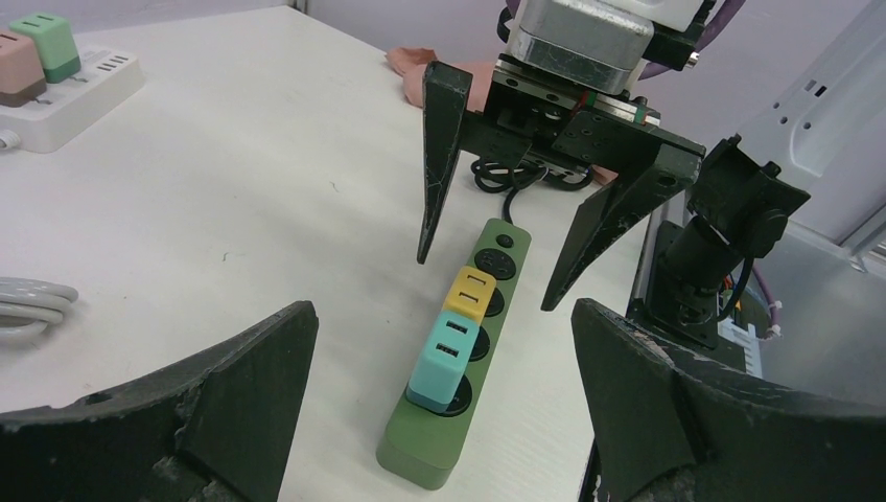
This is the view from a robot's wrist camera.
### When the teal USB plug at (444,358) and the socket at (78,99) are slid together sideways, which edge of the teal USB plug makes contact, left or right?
Left

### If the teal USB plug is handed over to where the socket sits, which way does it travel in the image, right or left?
Left

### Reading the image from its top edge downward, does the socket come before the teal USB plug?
Yes

